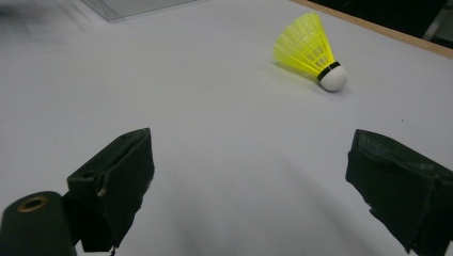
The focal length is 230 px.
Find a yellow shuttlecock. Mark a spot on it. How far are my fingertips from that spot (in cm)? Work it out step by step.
Where the fingertips would meet: at (244, 145), depth ≈ 11.2 cm
Yellow shuttlecock: at (302, 50), depth ≈ 24.7 cm
Ahead = object depth − fingertip depth = 24.7 − 11.2 = 13.5 cm
Right of the fingertips ≈ 7.4 cm
Down from the fingertips ≈ -9.2 cm
Straight-line distance = √(ahead² + right² + down²) = √(13.5² + 7.4² + (-9.2)²) = 17.9 cm
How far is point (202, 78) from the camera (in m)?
0.256
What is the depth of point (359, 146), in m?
0.083
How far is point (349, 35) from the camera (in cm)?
35.2
